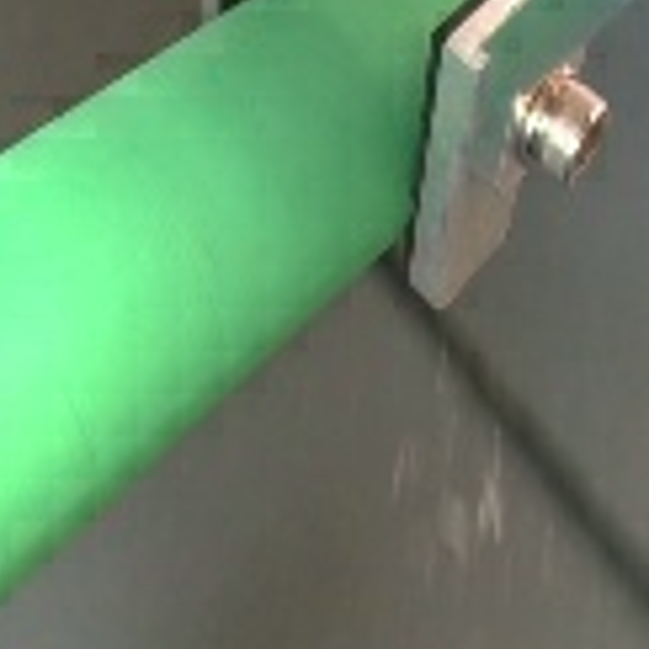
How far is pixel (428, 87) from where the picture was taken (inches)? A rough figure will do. ~5 in.
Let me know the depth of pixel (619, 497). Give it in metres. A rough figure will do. ~0.31 m.
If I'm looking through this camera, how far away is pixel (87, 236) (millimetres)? ~113 mm.
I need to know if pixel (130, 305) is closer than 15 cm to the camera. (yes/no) Yes.
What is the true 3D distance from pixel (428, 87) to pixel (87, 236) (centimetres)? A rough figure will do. ~6 cm.
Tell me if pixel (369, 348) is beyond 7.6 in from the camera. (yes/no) Yes.
